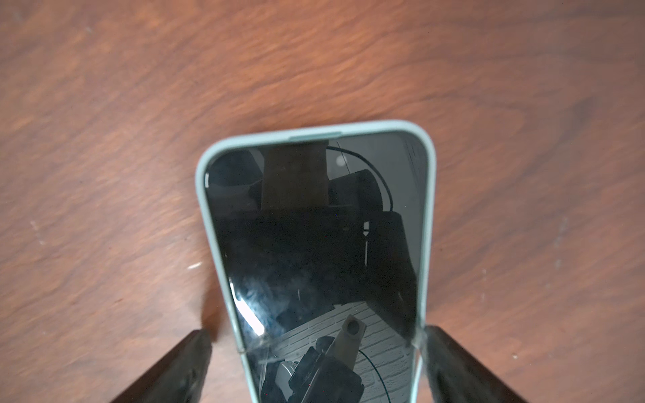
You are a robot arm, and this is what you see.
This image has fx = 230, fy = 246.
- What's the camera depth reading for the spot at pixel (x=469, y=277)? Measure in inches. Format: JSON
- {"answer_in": 4.0}
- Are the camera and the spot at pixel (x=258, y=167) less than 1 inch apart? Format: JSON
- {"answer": false}
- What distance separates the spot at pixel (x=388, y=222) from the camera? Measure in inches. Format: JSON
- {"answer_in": 3.4}
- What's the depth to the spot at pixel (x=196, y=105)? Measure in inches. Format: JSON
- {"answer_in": 2.8}
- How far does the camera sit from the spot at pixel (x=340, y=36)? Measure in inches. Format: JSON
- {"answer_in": 2.7}
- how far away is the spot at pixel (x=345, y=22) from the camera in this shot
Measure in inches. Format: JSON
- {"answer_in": 2.7}
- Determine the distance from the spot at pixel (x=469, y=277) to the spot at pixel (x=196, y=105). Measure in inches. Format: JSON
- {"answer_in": 5.0}
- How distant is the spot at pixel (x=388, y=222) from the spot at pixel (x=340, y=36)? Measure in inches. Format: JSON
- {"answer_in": 2.4}
